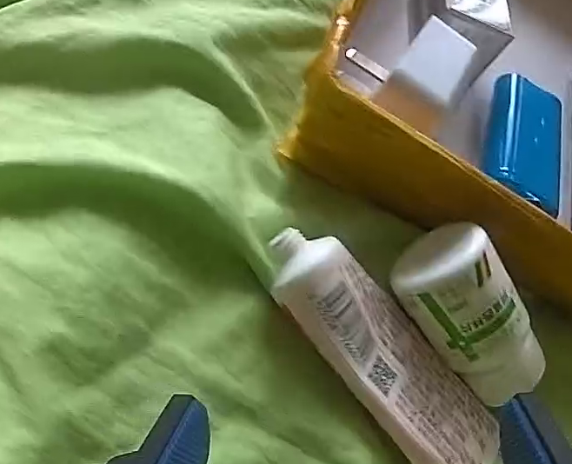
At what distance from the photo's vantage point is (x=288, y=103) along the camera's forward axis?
18.6 centimetres

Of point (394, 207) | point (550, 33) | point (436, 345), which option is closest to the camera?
point (436, 345)

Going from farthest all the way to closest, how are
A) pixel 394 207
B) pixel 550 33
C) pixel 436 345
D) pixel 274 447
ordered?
pixel 550 33 → pixel 394 207 → pixel 436 345 → pixel 274 447

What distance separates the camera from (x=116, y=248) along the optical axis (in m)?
0.135

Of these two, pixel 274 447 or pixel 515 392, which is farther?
pixel 515 392

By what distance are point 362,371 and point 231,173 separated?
0.222 ft

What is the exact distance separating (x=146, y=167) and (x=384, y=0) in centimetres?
14.6

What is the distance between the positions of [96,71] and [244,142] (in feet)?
0.182

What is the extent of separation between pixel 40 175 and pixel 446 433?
13.9cm

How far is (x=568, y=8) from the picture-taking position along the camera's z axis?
283 mm

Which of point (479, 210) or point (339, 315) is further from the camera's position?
point (479, 210)

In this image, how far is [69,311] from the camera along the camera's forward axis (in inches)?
4.84

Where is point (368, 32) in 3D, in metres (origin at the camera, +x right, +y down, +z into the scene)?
(0.033, -0.084, 0.213)

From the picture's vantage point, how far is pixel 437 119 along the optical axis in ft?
0.538

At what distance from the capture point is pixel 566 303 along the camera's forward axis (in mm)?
182

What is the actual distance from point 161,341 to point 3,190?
0.060m

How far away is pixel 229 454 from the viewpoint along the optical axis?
13.1cm

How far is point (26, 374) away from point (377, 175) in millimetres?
118

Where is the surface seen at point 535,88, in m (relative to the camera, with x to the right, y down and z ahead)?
(0.108, -0.065, 0.213)

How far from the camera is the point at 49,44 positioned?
160 millimetres

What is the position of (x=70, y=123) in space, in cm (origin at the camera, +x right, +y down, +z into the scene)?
(-6.6, -3.3, 15.3)

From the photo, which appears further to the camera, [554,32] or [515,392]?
[554,32]

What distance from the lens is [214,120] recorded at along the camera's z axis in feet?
0.543
